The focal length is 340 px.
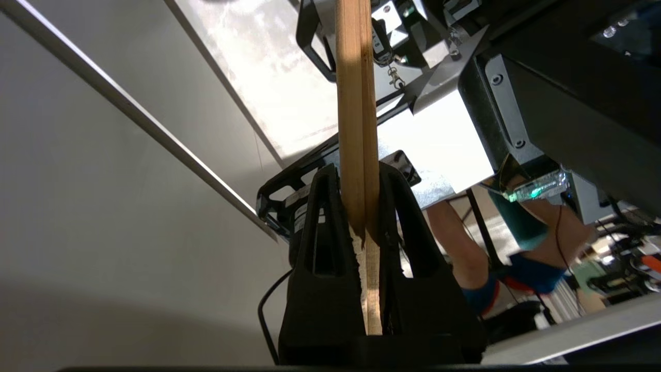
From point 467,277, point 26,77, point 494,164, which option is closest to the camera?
point 26,77

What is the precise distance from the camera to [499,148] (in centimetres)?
36.7

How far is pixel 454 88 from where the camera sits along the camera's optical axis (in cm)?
32.2

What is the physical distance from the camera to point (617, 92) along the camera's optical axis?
0.718ft

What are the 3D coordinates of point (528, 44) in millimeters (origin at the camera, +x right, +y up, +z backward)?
(172, 127, -290)

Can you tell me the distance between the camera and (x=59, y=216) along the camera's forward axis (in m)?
0.25

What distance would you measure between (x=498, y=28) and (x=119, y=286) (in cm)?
40.9

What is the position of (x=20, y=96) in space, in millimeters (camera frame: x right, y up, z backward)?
(-241, 73, -261)

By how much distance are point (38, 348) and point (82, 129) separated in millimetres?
192

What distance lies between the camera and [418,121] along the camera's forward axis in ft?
1.15

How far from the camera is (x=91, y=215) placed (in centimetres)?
27.7

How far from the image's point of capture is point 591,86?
0.764 feet

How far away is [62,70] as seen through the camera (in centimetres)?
31.4

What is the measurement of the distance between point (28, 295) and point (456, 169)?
1.270ft

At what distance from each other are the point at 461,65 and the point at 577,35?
0.301 ft

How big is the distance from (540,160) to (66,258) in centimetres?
46.2

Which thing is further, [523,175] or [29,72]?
[523,175]

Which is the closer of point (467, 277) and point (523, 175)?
point (523, 175)

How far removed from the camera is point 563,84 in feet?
0.81

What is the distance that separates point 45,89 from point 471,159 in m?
0.41

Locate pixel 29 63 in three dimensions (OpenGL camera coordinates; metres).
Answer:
(-0.253, 0.107, -0.283)

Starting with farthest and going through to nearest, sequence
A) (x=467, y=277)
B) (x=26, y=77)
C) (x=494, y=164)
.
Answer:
1. (x=467, y=277)
2. (x=494, y=164)
3. (x=26, y=77)
